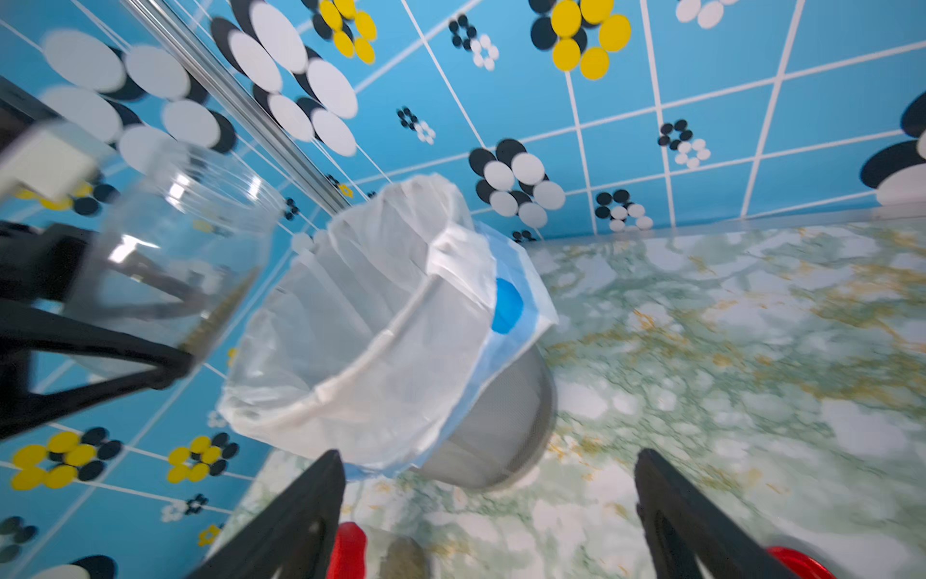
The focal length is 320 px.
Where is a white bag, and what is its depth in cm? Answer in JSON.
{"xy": [329, 336], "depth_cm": 36.2}
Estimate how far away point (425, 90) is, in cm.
48.9
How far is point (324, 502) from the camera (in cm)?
8.5
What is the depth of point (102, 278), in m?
0.17
